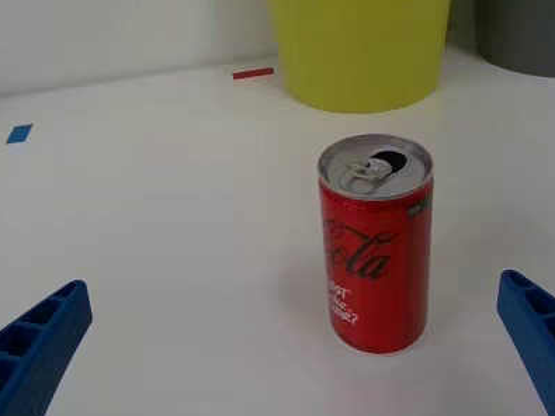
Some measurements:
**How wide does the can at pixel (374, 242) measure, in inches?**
About 2.0in.

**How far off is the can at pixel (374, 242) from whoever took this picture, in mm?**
About 242mm.

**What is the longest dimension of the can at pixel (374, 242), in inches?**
About 4.4in.

